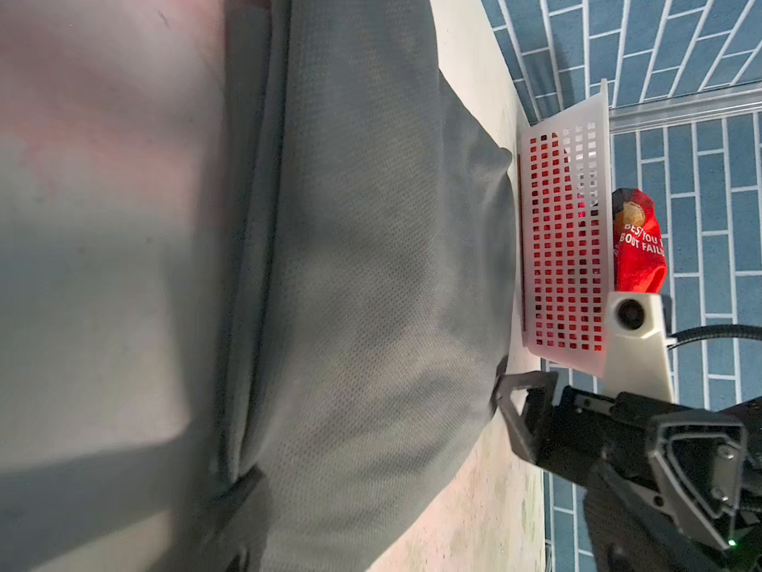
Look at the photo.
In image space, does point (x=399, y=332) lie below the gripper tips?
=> no
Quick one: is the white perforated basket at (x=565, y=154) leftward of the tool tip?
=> no
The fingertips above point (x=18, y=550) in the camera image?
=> yes
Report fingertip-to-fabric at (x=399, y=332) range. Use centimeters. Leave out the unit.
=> 4.9
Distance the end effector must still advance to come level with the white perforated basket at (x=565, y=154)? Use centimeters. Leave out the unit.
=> 41.0
